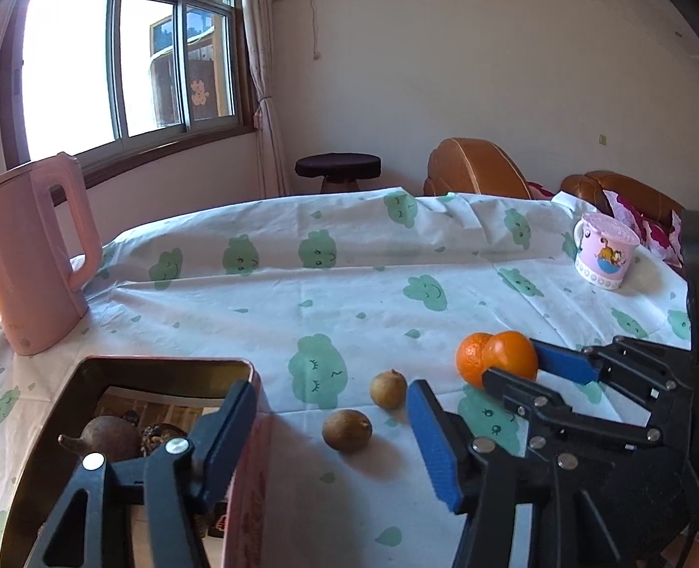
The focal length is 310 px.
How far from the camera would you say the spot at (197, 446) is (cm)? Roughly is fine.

7 centimetres.

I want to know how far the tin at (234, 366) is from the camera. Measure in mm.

167 millimetres.

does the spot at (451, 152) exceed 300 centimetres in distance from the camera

No.

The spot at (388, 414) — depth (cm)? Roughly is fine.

18 centimetres.

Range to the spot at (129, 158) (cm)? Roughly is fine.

96 centimetres.

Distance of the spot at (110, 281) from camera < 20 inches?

Yes.

